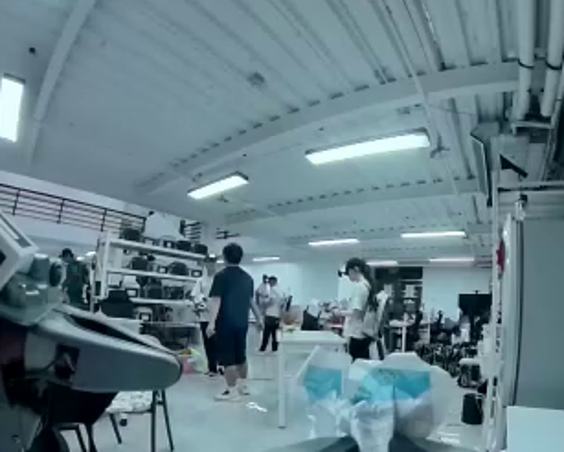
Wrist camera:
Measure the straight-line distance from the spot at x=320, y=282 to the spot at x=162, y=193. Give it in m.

3.07 metres.

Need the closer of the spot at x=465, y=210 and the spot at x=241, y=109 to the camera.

The spot at x=241, y=109.

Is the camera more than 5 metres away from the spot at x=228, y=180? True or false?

False.

